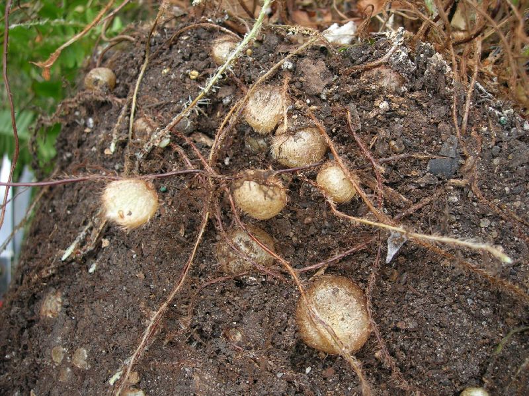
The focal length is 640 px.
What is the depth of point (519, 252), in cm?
21.3
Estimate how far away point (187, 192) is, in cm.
22.5
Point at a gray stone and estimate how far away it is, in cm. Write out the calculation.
Pixel: (446, 162)
Edges: (438, 175), (455, 137)
Apparent span = √((455 − 438)² + (175 − 137)²) = 42 px
Physical span ≈ 1.4 cm
Distance = focal length × physical span ÷ apparent span = 640 × 1.4 ÷ 42 = 21.3 cm
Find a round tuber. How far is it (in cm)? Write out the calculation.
Pixel: (334, 314)
Edges: (328, 276), (339, 353)
Apparent span = √((339 − 328)² + (353 − 276)²) = 78 px
Physical span ≈ 2.6 cm
Distance = focal length × physical span ÷ apparent span = 640 × 2.6 ÷ 78 = 21.3 cm
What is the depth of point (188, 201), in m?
0.23
